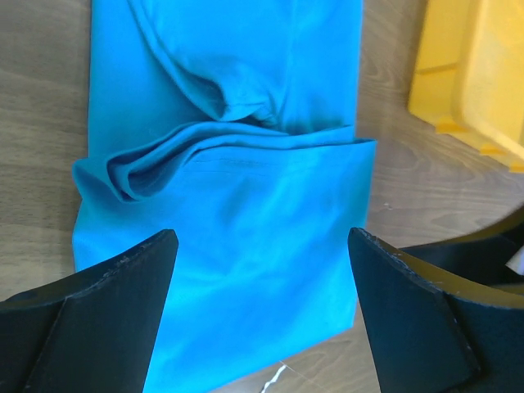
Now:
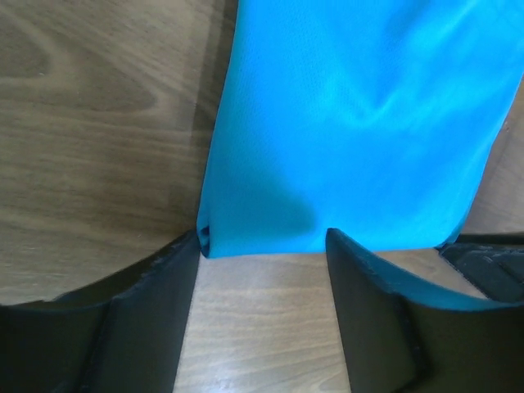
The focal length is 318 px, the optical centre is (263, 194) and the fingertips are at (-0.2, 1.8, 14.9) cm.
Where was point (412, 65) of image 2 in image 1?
[250, 235]
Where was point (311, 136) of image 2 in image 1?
[166, 317]
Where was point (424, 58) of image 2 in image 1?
[259, 227]
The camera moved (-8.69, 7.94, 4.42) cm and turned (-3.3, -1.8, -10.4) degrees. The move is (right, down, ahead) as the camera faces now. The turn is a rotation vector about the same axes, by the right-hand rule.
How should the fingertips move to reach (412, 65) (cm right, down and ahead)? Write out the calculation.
Match in image 1: (250, 235)
Lens distortion: small
Corrected for the turn = (250, 235) rotated by (3.3, 1.8, 10.4) degrees = (255, 214)
Shift in x = 255 − 412 = -157 px
Pixels from centre = 255 − 263 = -8 px
Depth = (focal length × move right − pixels from centre × move ahead) ÷ shift = (318 × (-8.69) − (-8) × 4.42) ÷ (-157) = (-2763.42 − (-35.36)) ÷ (-157) = -2728.06 ÷ (-157) = 17.4 cm
Right of the camera = (x − centre x) × depth ÷ focal length = (412 − 263) × 17.4 ÷ 318 = 8.2 cm
Down from the camera = (y − centre y) × depth ÷ focal length = (65 − 194) × 17.4 ÷ 318 = -7.1 cm
Offset = (right, down, depth) − fingertips = (8.2, -7.1, 17.4) − (-0.2, 1.8, 14.9) = (8.4, -8.9, 2.5) cm
Between the fingers? no
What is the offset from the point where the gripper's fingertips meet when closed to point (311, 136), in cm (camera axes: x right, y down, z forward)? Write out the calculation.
Match in image 1: (166, 317)
Lens distortion: small
Corrected for the turn = (166, 317) rotated by (3.3, 1.8, 10.4) degrees = (160, 277)
Shift in x = 160 − 311 = -151 px
Pixels from centre = 160 − 263 = -103 px
Depth = (focal length × move right − pixels from centre × move ahead) ÷ shift = (318 × (-8.69) − (-103) × 4.42) ÷ (-151) = (-2763.42 − (-455.26)) ÷ (-151) = -2308.16 ÷ (-151) = 15.3 cm
Right of the camera = (x − centre x) × depth ÷ focal length = (311 − 263) × 15.3 ÷ 318 = 2.3 cm
Down from the camera = (y − centre y) × depth ÷ focal length = (136 − 194) × 15.3 ÷ 318 = -2.8 cm
Offset = (right, down, depth) − fingertips = (2.3, -2.8, 15.3) − (-0.2, 1.8, 14.9) = (2.5, -4.6, 0.4) cm
Between the fingers? no
